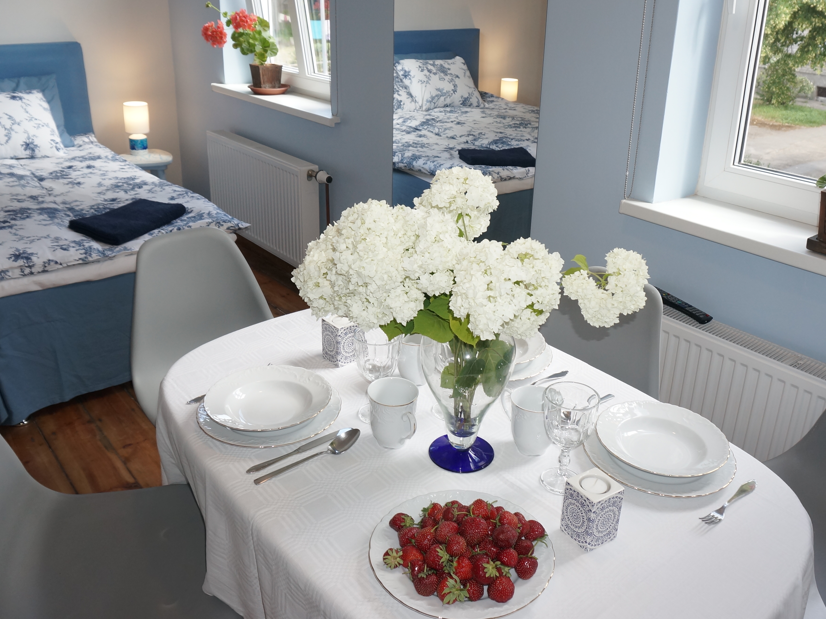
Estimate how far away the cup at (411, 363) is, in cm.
151.8
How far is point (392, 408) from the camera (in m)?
1.25
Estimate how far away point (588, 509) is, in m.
1.05
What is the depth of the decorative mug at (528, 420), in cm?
130.7
